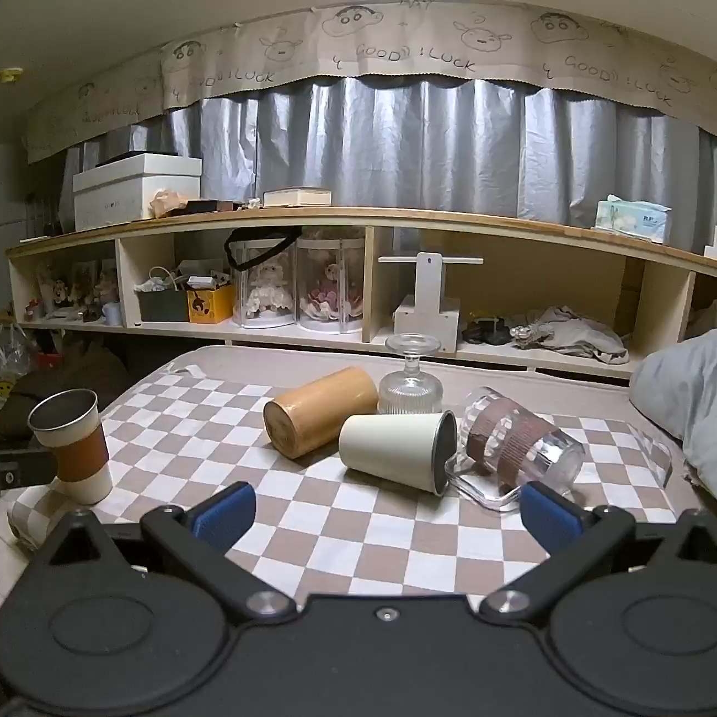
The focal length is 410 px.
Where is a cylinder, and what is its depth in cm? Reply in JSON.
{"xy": [322, 408], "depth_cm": 43.9}
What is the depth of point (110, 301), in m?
1.083
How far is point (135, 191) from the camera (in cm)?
80.8
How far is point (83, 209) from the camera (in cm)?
84.6
